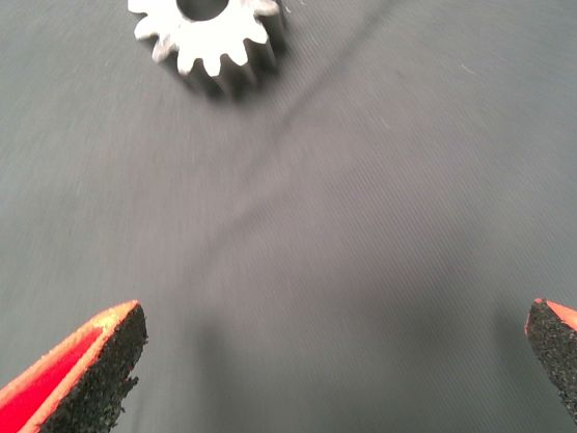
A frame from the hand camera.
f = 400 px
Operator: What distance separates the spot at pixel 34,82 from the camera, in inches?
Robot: roughly 5.1 inches
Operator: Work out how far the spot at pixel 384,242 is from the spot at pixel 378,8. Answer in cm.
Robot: roughly 7.0 centimetres
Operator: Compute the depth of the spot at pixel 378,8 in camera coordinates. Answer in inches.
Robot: roughly 4.7 inches
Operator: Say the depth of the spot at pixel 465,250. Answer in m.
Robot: roughly 0.118 metres
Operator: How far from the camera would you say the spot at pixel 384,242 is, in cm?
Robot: roughly 12.0 centimetres
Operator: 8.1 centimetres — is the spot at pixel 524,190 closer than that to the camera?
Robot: no
